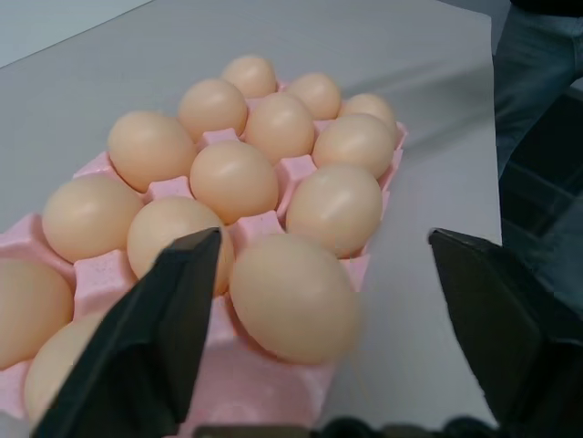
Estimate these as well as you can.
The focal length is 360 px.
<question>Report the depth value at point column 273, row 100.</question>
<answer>About 19.1 centimeters</answer>
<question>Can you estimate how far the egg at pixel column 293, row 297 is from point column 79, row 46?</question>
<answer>About 31.7 centimeters</answer>
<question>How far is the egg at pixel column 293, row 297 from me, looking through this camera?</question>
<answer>About 11.4 centimeters</answer>
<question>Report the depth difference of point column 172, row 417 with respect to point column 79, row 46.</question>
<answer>About -23.3 centimeters</answer>
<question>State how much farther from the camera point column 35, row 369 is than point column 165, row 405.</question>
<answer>About 3.0 centimeters</answer>
